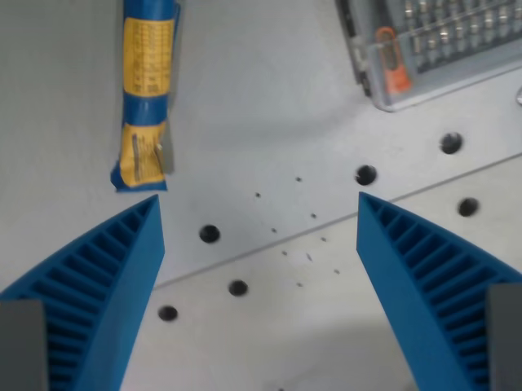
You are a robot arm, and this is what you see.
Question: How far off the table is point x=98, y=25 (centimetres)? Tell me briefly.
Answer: Its height is 0.0 centimetres.

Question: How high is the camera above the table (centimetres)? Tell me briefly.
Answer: The camera is at 37.2 centimetres.

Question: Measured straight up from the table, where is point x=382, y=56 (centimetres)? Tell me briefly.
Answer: It's 1.8 centimetres up.

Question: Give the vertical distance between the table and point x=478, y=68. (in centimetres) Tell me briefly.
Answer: It's 1.6 centimetres up.

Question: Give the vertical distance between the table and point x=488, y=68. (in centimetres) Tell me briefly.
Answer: It's 1.6 centimetres up.

